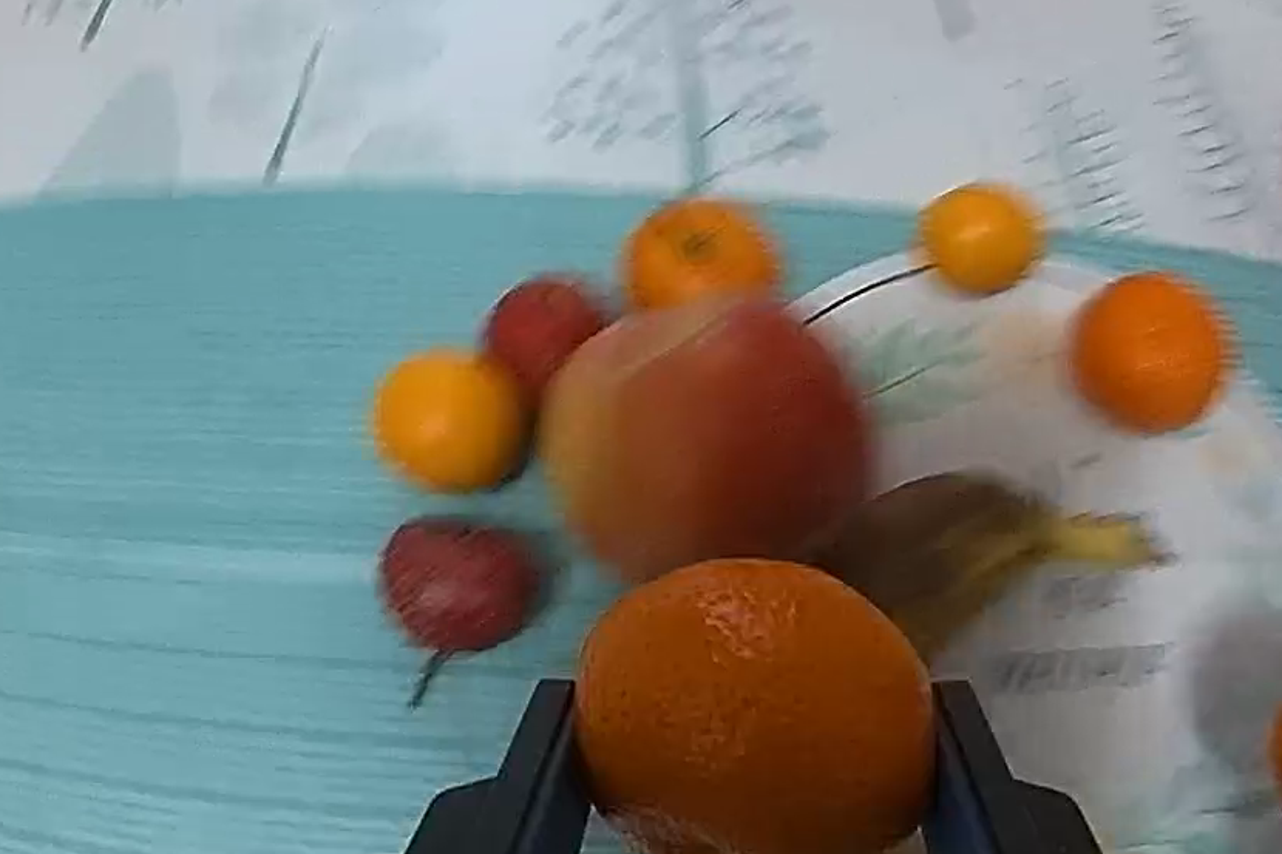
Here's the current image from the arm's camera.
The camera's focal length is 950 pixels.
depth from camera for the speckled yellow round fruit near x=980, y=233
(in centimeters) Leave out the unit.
24.2
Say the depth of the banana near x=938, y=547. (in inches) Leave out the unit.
7.9
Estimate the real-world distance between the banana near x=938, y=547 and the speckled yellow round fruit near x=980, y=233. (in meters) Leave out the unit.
0.092
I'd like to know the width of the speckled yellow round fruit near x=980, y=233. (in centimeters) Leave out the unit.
3.1
